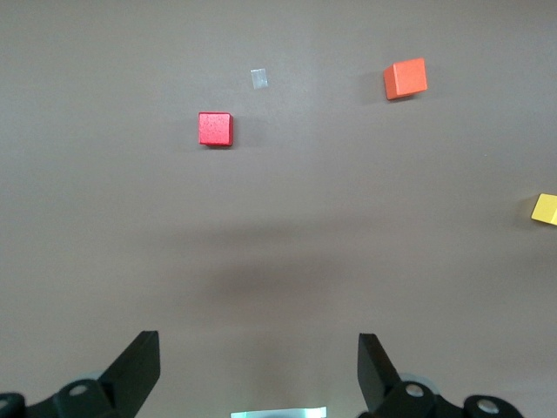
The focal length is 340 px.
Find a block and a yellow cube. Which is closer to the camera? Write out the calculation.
Block: at (405, 77), depth ~ 53.3 cm
Yellow cube: at (544, 212), depth ~ 60.8 cm
Comparison: 53.3 < 60.8
Closer to the camera: block
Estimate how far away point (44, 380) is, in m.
0.647
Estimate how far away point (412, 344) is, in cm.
66.9
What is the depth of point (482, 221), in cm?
62.8
